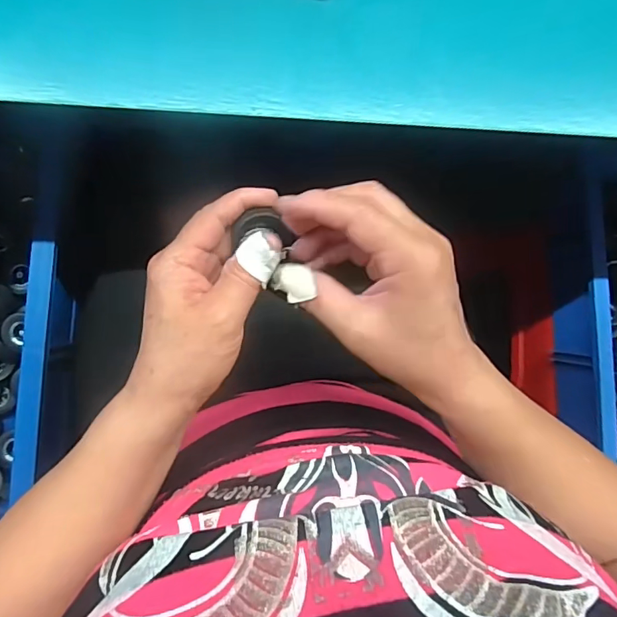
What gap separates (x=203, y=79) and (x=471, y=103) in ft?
0.527

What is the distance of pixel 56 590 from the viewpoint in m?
0.259

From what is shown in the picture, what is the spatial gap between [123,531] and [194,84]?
0.842 feet

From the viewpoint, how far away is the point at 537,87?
308 mm

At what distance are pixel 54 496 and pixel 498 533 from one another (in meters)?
0.237

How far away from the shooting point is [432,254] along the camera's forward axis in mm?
242

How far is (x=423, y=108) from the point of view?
0.940 ft

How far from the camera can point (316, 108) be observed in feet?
0.908

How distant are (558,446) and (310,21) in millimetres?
294

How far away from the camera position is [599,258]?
51.3cm

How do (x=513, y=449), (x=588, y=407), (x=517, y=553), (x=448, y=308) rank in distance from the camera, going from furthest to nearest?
(x=588, y=407) → (x=513, y=449) → (x=448, y=308) → (x=517, y=553)

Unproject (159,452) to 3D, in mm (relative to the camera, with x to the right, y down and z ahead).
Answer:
(-84, 80, 269)

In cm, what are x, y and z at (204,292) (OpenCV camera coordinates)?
(-5.9, -1.0, 26.5)

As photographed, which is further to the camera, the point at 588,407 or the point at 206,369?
the point at 588,407

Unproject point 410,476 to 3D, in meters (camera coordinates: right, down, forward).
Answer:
(0.056, 0.093, 0.278)

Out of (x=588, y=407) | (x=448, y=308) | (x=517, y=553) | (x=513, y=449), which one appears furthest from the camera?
(x=588, y=407)

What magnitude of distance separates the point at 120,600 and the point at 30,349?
0.737ft

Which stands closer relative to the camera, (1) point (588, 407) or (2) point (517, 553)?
(2) point (517, 553)

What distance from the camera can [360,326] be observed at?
25.5cm

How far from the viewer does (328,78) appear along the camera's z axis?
0.281 metres

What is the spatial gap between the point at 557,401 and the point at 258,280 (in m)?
0.470

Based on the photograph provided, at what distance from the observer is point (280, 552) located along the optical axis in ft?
0.724

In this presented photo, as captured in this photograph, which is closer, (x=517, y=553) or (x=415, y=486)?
(x=517, y=553)
